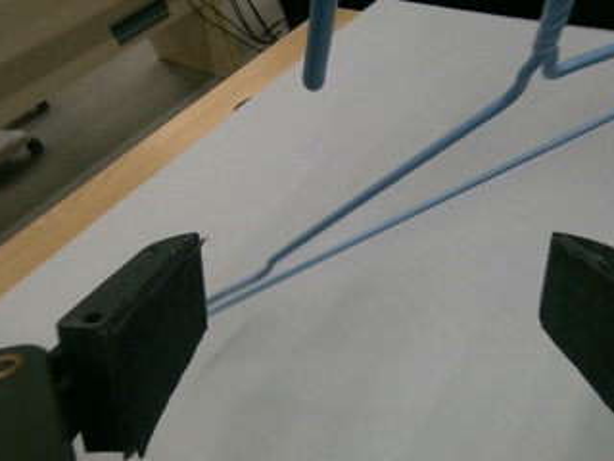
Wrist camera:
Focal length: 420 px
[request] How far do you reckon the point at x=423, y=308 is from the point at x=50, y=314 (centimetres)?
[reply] about 28.3 centimetres
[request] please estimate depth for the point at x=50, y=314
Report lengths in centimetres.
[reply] about 33.4 centimetres
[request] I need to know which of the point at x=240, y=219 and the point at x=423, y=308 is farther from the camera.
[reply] the point at x=240, y=219
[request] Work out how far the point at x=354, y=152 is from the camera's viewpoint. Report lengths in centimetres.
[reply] about 38.0 centimetres
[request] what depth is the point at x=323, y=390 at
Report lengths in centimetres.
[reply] about 24.9 centimetres
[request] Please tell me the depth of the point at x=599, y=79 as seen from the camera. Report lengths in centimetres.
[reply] about 37.1 centimetres
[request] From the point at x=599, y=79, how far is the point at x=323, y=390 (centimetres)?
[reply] about 37.5 centimetres
